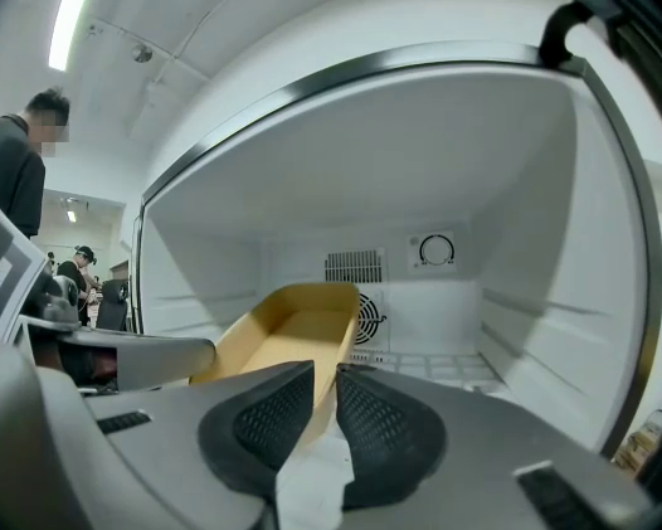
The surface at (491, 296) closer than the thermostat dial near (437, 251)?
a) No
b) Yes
b
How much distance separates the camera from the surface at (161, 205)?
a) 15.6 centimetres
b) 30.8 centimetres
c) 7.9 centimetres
a
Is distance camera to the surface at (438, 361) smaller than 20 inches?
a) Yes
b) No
a
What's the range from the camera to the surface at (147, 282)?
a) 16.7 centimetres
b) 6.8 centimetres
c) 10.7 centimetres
a
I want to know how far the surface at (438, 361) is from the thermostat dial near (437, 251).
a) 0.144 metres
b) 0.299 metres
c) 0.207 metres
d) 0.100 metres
a
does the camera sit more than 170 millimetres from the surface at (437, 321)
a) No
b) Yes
b
